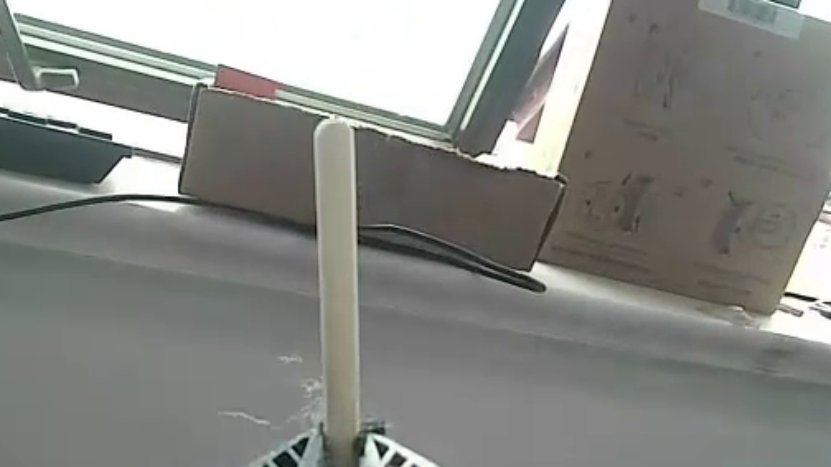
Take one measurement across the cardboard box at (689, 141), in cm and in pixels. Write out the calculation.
Real size ≈ 19.0 cm
Edges: (548, 97), (830, 186)
Size in the image = √((830 − 548)² + (186 − 97)²) = 296 px
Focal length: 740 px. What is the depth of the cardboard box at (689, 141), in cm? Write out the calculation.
Distance = focal length × real size / size in the image = 740 × 19.0 / 296 = 47.5 cm
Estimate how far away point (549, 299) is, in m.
0.402
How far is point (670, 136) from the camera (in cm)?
46.4
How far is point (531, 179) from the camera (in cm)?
36.5
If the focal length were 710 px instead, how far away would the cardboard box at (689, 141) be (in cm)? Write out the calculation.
Distance = focal length × real size / size in the image = 710 × 19.0 / 296 = 45.6 cm
